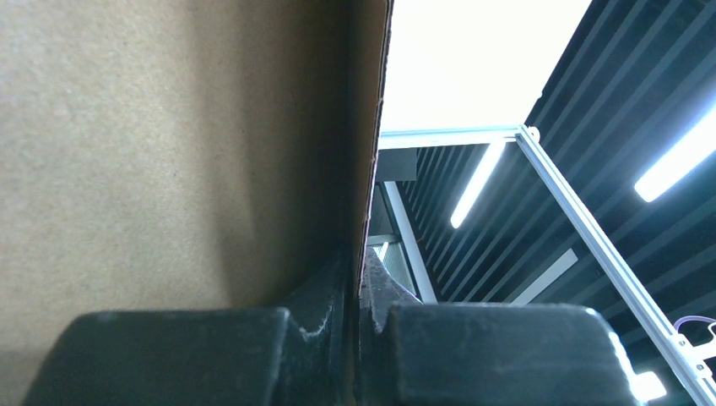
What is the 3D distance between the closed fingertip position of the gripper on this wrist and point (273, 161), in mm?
47

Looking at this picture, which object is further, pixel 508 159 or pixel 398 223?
pixel 398 223

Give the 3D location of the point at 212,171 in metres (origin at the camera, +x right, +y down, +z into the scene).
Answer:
(-0.052, -0.012, 0.131)

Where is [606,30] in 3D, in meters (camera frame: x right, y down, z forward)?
(1.353, -0.946, 1.959)

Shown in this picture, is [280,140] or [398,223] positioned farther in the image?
[398,223]

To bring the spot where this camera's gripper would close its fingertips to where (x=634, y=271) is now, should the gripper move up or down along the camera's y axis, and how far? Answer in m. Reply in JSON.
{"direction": "down", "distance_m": 0.339}

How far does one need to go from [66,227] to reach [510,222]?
315.2 centimetres

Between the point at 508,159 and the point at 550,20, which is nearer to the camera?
the point at 550,20

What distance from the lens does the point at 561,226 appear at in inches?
96.08

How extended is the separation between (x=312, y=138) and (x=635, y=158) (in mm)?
2291

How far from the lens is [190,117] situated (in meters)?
0.124

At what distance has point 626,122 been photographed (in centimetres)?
191.1

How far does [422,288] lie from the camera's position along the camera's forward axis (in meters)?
4.245

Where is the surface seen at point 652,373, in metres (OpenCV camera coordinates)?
(1.634, 0.929, 2.002)

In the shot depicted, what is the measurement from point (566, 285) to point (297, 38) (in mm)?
2808

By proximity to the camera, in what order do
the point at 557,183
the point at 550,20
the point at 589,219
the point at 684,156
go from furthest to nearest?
the point at 684,156 → the point at 557,183 → the point at 589,219 → the point at 550,20

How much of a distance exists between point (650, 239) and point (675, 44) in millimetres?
943

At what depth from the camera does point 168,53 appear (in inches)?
4.57

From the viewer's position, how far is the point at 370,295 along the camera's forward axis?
0.291 ft

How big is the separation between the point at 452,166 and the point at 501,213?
81.2 centimetres

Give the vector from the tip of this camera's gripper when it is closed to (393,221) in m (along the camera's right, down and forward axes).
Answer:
(0.451, 0.180, 4.473)

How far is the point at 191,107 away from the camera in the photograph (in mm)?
123

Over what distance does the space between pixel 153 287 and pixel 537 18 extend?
2.785 ft

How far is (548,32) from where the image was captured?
30.21 inches

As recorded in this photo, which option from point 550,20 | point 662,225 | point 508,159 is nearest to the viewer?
point 550,20

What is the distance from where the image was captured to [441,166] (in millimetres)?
3895

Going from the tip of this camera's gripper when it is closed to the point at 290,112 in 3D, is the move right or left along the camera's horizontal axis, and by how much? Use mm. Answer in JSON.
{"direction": "left", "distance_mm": 22}
